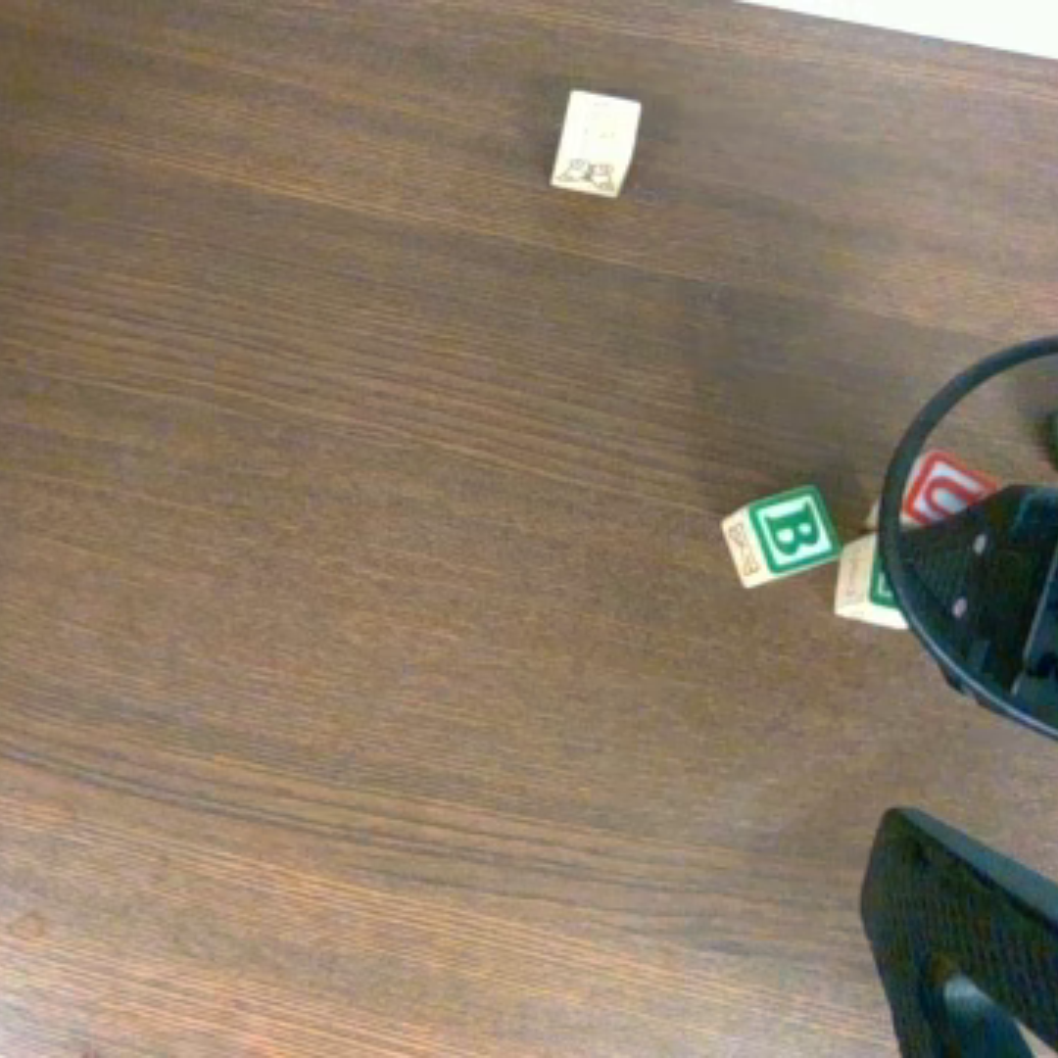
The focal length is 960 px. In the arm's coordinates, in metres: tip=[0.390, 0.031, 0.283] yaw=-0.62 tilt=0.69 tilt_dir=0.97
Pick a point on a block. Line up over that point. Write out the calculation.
Block: pixel (777, 533)
Where the gripper would land: (410, 788)
Offset right in the image ≈ 0.141 m
Offset up in the image ≈ 0.098 m
Image right, in the arm's axes = (cos(yaw), sin(yaw)) = (cos(-0.62), sin(-0.62)) = (0.814, -0.581)
Image up, in the arm's axes = (-sin(yaw), cos(yaw)) = (0.581, 0.814)
Move = offset right * image right + offset up * image up = 0.141 * (0.814, -0.581) + 0.098 * (0.581, 0.814) = (0.172, -0.002) m
Goal = tip + move = (0.390, 0.031) + (0.172, -0.002) = (0.562, 0.029) m
Length of the move = sqrt(0.172^2 + (-0.002)^2) = 0.172 m
Lined up already (within 0.02 m)? 0.172 >= 0.02, so no
